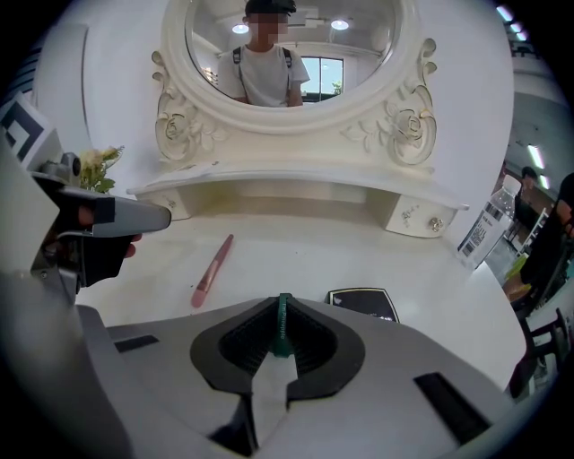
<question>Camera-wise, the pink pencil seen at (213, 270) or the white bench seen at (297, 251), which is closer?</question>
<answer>The pink pencil</answer>
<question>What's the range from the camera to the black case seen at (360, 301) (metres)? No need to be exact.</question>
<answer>0.11 metres</answer>
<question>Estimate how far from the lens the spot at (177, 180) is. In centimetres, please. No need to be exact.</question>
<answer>17 centimetres</answer>
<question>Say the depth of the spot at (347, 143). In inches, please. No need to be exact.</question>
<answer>9 inches</answer>
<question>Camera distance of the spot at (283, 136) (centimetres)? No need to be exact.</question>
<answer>23 centimetres</answer>
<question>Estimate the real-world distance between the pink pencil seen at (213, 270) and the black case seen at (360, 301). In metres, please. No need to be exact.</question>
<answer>0.17 metres</answer>
